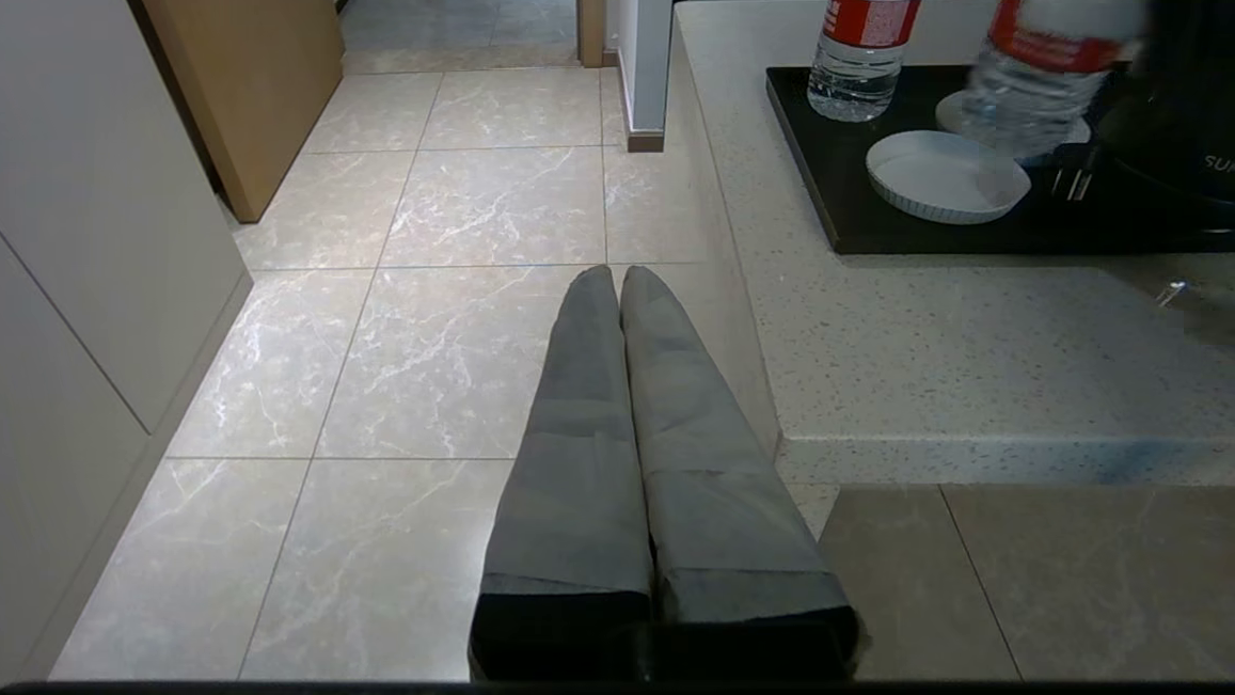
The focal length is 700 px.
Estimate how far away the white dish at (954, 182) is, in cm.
45.2
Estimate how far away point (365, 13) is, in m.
3.472
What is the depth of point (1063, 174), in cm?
47.8
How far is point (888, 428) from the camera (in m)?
0.346
